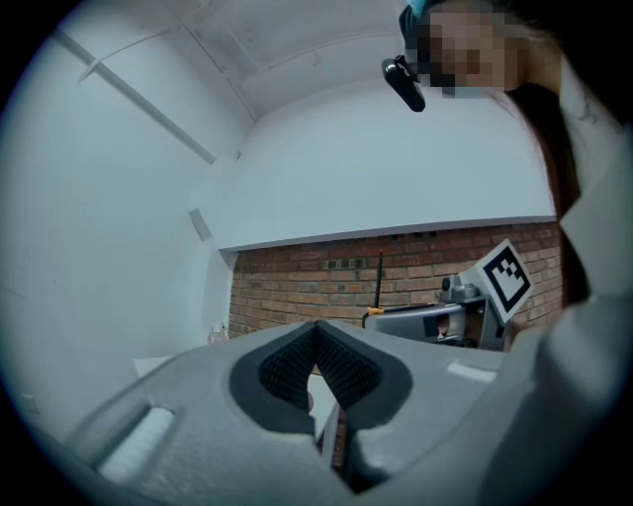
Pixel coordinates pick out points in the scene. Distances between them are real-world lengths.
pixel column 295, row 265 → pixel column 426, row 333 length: 758 mm.
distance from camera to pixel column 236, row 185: 1060 mm.
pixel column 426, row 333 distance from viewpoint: 113 mm.
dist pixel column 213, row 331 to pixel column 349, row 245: 941 mm.
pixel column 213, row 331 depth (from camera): 730 mm.
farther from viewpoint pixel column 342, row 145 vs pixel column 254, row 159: Pixel column 254, row 159.
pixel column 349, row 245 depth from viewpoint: 752 mm.
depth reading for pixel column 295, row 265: 838 mm.
